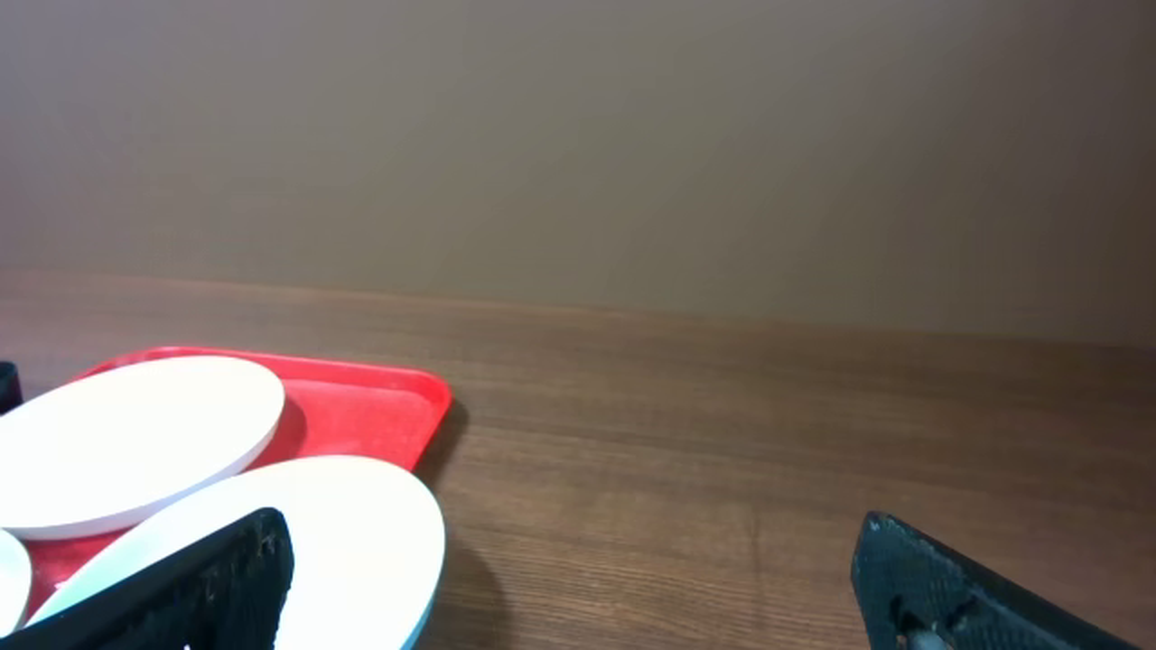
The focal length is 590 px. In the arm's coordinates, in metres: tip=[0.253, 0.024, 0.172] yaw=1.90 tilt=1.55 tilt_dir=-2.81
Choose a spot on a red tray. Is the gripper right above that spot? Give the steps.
Red tray: pixel (391, 407)
Going straight down, the gripper lands: below the picture
Offset right in the picture ≈ -0.137 m
Offset up in the picture ≈ 0.302 m
Picture right, in the arm's axes = (cos(yaw), sin(yaw)) = (cos(1.90), sin(1.90)) = (-0.323, 0.946)
Picture up, in the arm's axes = (-sin(yaw), cos(yaw)) = (-0.946, -0.323)
Move = offset right × picture right + offset up × picture up = -0.137 × (-0.323, 0.946) + 0.302 × (-0.946, -0.323) = (-0.241, -0.227) m
New position = tip + move = (0.253, 0.024) + (-0.241, -0.227) = (0.012, -0.203) m
Length of the move = √((-0.241)² + (-0.227)²) = 0.331 m
Lined up (within 0.02 m)? 0.331 ≥ 0.02, so no
